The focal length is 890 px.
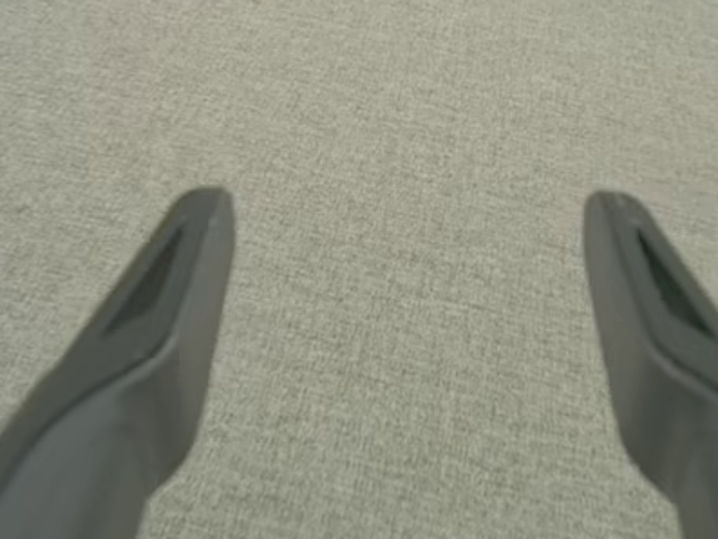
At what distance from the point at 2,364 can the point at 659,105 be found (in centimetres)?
22.7

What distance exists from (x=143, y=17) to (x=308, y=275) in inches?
5.35

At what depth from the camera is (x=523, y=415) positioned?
0.21 metres

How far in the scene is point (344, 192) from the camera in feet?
0.84

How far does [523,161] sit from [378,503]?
125 millimetres

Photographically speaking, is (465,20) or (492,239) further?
(465,20)

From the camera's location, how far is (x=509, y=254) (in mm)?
246

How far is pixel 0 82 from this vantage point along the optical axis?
0.28 metres

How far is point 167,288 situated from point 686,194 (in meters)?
0.22

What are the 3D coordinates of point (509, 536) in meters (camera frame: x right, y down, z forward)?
(0.032, 0.056, 0.194)

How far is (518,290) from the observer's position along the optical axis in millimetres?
237

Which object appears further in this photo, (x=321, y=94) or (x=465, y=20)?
(x=465, y=20)

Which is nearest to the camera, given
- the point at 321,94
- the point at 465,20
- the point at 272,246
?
the point at 272,246

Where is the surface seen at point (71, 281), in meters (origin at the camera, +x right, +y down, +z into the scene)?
(-0.072, 0.002, 0.224)

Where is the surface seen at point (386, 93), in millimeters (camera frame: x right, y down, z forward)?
(10, -60, 291)

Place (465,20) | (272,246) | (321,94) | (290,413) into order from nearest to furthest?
(290,413) → (272,246) → (321,94) → (465,20)

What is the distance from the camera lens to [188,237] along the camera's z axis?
95 mm

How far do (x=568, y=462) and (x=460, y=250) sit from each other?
0.07 meters

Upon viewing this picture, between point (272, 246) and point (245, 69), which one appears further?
point (245, 69)

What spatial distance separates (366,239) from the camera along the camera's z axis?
0.800ft

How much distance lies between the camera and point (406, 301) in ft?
0.76

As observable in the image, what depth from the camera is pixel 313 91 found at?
0.29 meters
